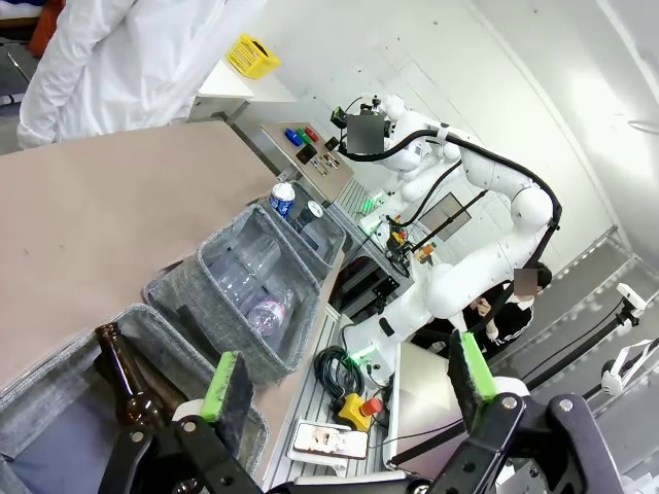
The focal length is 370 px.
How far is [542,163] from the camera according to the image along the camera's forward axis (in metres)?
2.96

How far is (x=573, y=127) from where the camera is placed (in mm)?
2635

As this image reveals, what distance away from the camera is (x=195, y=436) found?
9.3 centimetres

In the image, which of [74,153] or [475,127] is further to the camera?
[475,127]

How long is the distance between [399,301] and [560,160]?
2849 millimetres

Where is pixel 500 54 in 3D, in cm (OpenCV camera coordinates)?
(145.8, -168.9, 263.1)

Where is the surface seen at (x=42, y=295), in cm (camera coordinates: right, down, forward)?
(-34.2, 5.2, 35.0)

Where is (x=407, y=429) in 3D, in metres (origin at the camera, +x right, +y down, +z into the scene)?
(0.220, 0.501, 0.961)

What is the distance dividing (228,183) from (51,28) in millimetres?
1912

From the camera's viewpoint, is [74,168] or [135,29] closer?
[74,168]

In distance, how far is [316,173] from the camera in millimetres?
2120

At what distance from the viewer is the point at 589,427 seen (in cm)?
7.6

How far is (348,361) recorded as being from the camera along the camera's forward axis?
1.02 m

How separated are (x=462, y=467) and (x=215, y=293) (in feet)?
1.36

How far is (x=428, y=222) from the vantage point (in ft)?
8.38

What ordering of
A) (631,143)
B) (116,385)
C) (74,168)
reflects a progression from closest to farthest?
(116,385) < (74,168) < (631,143)

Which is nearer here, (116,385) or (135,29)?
(116,385)

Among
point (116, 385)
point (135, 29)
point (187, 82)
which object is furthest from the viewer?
point (187, 82)

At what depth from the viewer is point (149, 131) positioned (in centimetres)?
74.8

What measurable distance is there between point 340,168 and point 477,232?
5.206 ft

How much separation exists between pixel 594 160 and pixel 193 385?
3520 mm

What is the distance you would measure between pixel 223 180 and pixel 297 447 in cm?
63.1

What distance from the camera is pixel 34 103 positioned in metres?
0.56
